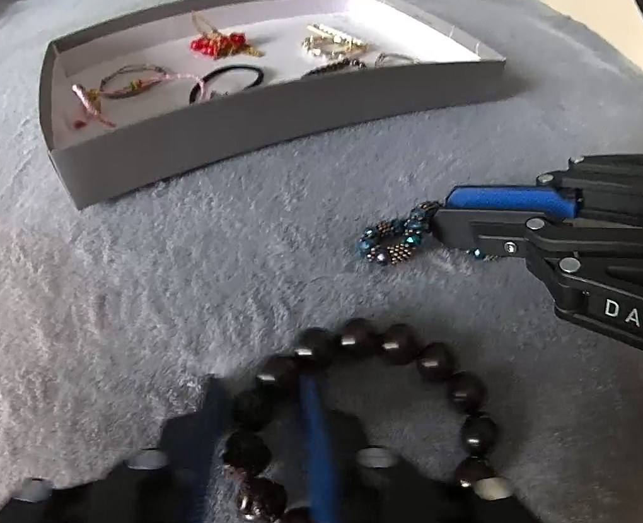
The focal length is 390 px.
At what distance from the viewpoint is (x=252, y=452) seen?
0.325 ft

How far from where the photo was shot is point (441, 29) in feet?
0.901

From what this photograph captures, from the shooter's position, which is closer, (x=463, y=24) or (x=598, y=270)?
(x=598, y=270)

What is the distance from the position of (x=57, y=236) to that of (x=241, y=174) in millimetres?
92

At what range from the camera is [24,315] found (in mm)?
120

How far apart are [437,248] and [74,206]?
169 millimetres

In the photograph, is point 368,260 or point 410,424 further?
point 368,260

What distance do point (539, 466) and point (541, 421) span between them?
0.017 meters

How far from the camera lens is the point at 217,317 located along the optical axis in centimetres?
13.2

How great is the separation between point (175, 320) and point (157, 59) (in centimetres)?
22.9

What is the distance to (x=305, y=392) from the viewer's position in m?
0.111

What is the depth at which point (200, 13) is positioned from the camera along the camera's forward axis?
0.273 m

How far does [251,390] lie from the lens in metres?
0.114

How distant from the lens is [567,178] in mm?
144

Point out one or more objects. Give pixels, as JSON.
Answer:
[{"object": "dark bead bracelet", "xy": [397, 344]}]

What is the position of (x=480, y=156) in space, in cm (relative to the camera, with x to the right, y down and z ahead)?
(9.5, -6.3, 21.1)

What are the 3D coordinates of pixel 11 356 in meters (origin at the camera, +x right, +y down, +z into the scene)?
(-0.116, 0.034, 0.109)

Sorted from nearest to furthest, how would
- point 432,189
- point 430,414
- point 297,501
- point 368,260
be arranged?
1. point 297,501
2. point 430,414
3. point 368,260
4. point 432,189
